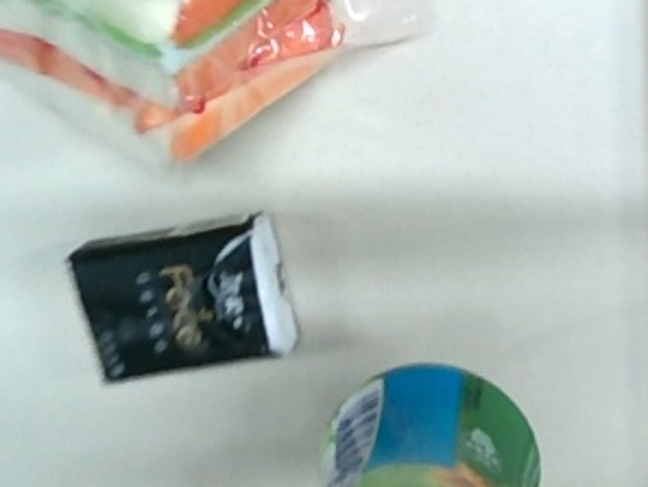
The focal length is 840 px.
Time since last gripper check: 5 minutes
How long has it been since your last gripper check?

5 minutes

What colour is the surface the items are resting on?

Off-white

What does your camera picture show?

It shows a small black box, a clear package with orange and red in it, and a round blue and green item on a pale surface.

Which one is farther, camera-wise: the spot at pixel (557, 287) or the point at (177, 9)?

The spot at pixel (557, 287)

Is it more than 100 mm from the camera to the small black carton at (180, 298)? (yes/no)

Yes

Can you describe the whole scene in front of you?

A pale, plain surface holds three items. Near the middle left is a small black box with gold and white lettering and a white end, and at the top left is a clear plastic package with orange, red and green contents or printing. At the bottom, partly cut off, is a round item with blue and green on it and a barcode.

